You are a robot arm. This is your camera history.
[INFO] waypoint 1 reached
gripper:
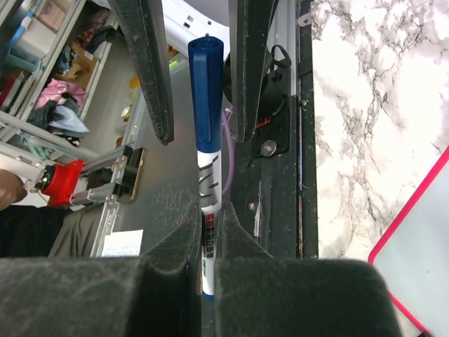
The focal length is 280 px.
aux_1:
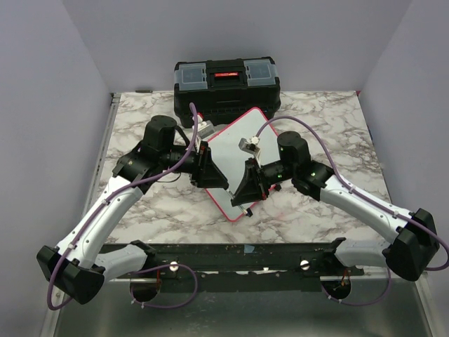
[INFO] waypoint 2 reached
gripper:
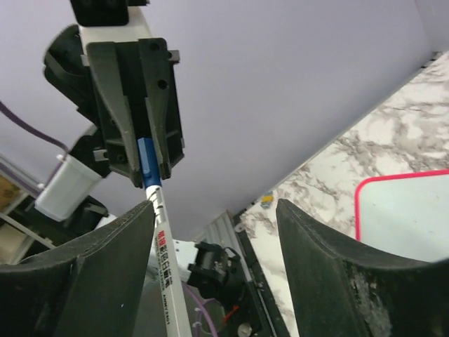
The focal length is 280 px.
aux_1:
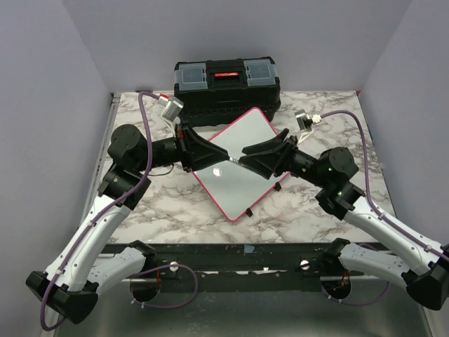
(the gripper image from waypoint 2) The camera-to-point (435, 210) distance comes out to 306 millimetres.
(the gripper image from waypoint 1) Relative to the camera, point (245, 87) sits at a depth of 90 millimetres.
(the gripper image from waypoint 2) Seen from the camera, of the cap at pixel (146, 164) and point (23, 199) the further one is point (23, 199).
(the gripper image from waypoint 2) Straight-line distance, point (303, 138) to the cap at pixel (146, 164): 686 millimetres.
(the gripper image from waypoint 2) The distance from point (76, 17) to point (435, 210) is 401 millimetres.
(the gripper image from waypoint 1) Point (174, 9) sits 360 millimetres from the camera.
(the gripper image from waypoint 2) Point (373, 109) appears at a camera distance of 743 millimetres.
